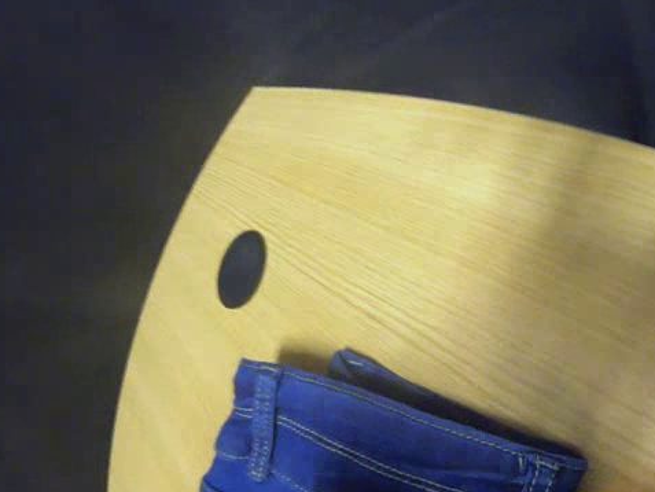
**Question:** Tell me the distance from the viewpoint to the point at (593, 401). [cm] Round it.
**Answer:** 12

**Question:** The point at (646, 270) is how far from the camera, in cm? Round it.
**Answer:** 13

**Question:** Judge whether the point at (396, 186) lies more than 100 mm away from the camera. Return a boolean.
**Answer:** true

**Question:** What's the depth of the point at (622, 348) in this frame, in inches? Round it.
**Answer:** 5

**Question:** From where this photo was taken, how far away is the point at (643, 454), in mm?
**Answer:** 104

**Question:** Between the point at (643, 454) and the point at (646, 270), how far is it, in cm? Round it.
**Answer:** 8

